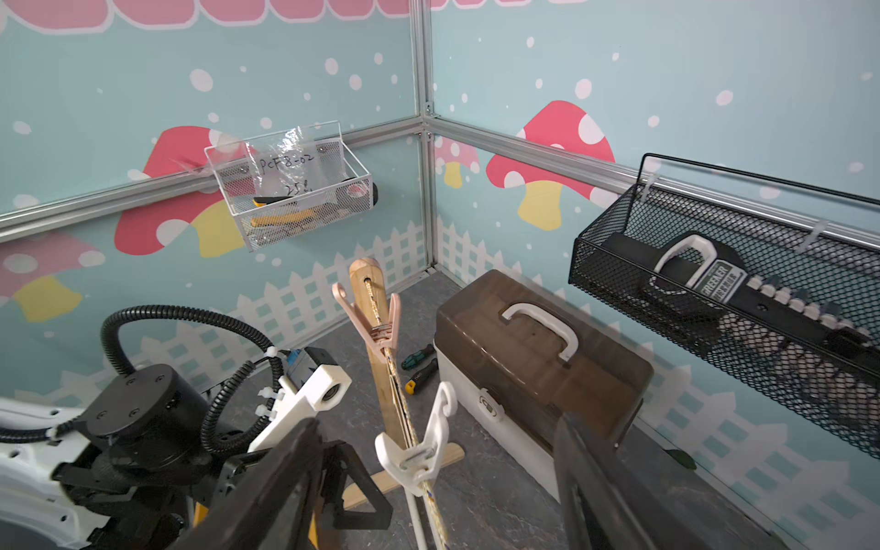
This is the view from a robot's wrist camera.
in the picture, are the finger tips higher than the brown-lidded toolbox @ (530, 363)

no

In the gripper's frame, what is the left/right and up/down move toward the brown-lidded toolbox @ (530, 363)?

5.7 in right, 9.5 in down

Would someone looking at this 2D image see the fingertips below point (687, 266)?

yes

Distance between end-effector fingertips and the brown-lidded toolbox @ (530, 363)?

approx. 16.0 in

